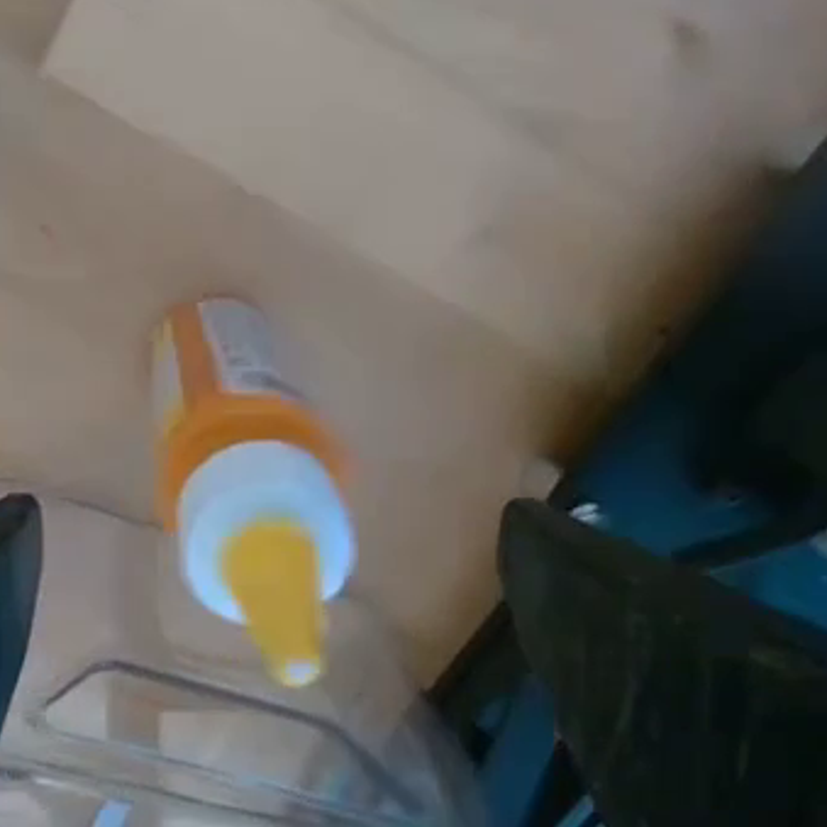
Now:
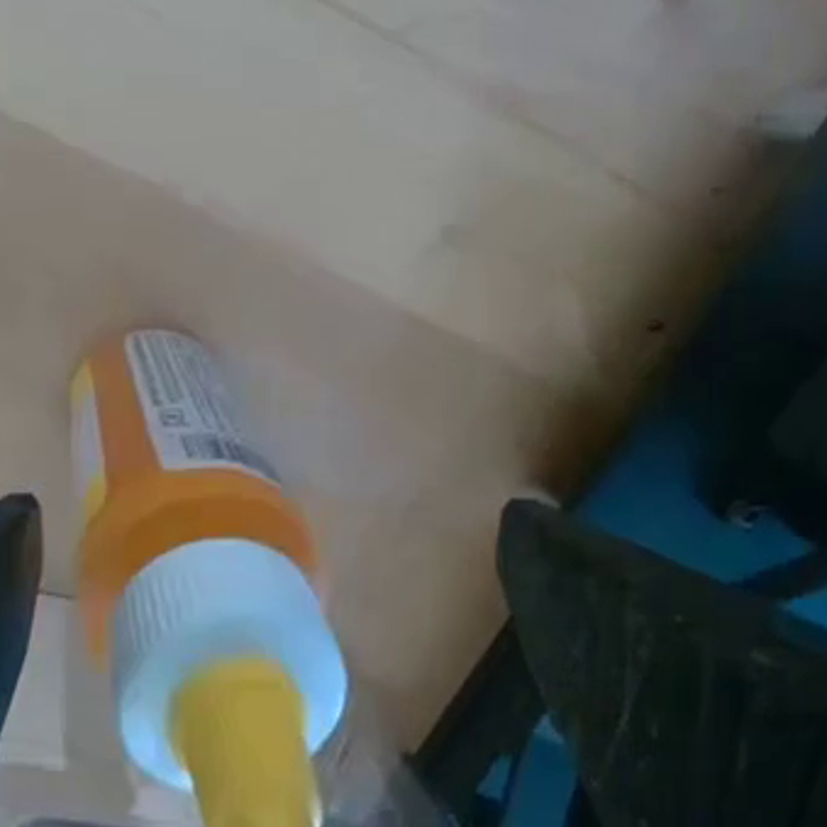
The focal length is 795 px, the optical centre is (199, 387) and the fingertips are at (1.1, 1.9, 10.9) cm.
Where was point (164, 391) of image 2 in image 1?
[230, 340]
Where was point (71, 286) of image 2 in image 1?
[158, 261]
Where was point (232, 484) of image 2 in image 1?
[278, 406]
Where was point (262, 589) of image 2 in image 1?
[294, 478]
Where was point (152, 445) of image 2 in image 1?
[219, 376]
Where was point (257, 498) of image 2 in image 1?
[296, 417]
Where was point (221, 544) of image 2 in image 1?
[265, 444]
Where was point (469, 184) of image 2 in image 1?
[498, 194]
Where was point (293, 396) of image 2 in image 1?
[337, 364]
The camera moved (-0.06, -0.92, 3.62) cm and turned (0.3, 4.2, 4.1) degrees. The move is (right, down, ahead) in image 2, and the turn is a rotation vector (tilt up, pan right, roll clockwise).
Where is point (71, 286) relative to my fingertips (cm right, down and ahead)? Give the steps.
Same point in image 1: (158, 261)
Lens distortion: small
Corrected for the turn = (158, 261) rotated by (-0.3, -4.2, -4.1) degrees = (91, 270)
Parallax in x = 91 − 71 = 20 px
Pixels from centre = 91 − 199 = -108 px
Depth = (focal length × move right − pixels from centre × move ahead) / parallax = (795 × (-0.06) − (-108) × 3.62) / 20 = (-47.7 − (-390.96)) / 20 = 343.26 / 20 = 17.2 cm
Right of the camera = (x − centre x) × depth / focal length = (71 − 199) × 17.2 / 795 = -2.8 cm
Down from the camera = (y − centre y) × depth / focal length = (286 − 387) × 17.2 / 795 = -2.2 cm
Offset = (right, down, depth) − fingertips = (-2.8, -2.2, 17.2) − (1.1, 1.9, 10.9) = (-3.9, -4.1, 6.3) cm
Is that point where the fingertips would close? no
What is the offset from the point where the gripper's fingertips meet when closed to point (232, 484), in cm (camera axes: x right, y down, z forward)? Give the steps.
Same point in image 1: (278, 406)
Lens distortion: small
Corrected for the turn = (278, 406) rotated by (-0.3, -4.2, -4.1) degrees = (221, 406)
Parallax in y = 406 − 484 = -78 px
Pixels from centre = 406 − 387 = 19 px
Depth = (focal length × move down − pixels from centre × move ahead) / parallax = (795 × (-0.92) − 19 × 3.62) / (-78) = (-731.4 − 68.78) / (-78) = -800.18 / (-78) = 10.3 cm
Right of the camera = (x − centre x) × depth / focal length = (232 − 199) × 10.3 / 795 = 0.4 cm
Down from the camera = (y − centre y) × depth / focal length = (484 − 387) × 10.3 / 795 = 1.3 cm
Offset = (right, down, depth) − fingertips = (0.4, 1.3, 10.3) − (1.1, 1.9, 10.9) = (-0.7, -0.6, -0.6) cm
Is that point where the fingertips would close? yes
